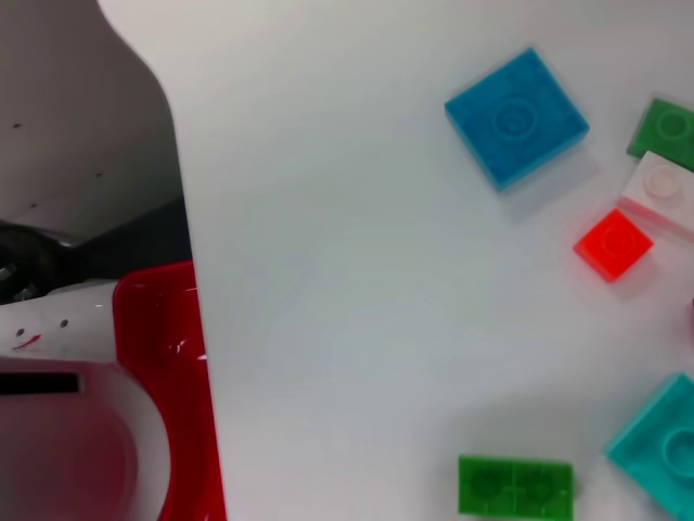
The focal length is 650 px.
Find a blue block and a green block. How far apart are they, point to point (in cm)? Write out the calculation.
Blue block: pixel (516, 118), depth ~ 20.5 cm
Green block: pixel (524, 488), depth ~ 18.7 cm
Gap across the image ~ 10.9 cm
Depth gap = 20.5 - 18.7 = 1.8 cm
Distance = sqrt(gap across the image**2 + depth gap**2) = sqrt(10.9**2 + 1.8**2) = 11.0 cm
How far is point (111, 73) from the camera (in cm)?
65.3
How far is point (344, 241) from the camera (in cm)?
21.5
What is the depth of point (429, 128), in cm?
21.7
